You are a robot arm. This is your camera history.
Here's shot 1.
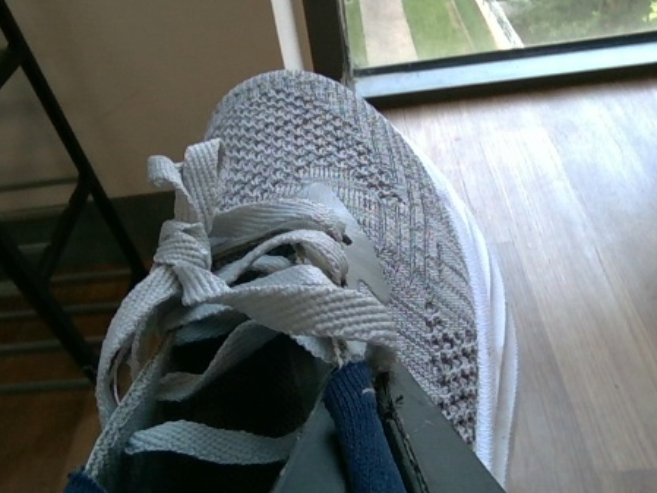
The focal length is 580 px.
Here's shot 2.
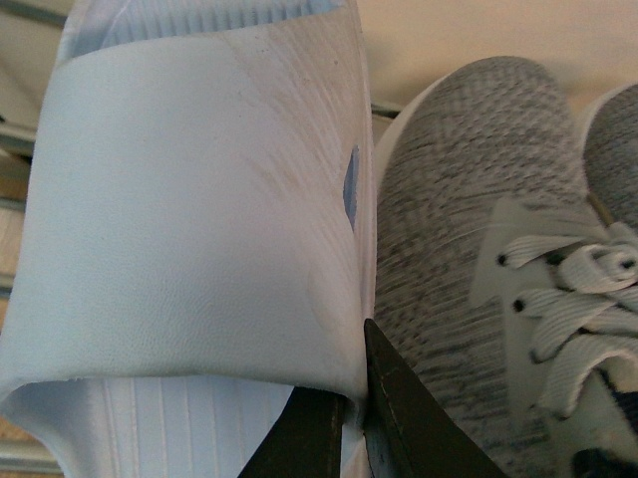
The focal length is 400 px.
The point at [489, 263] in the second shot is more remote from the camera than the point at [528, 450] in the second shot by 2 centimeters.
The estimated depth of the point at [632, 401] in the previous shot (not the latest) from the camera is 61 centimeters.
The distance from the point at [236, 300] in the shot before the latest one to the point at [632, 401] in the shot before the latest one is 63 centimeters.
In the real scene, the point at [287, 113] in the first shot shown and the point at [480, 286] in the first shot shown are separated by 8 centimeters, point to point.
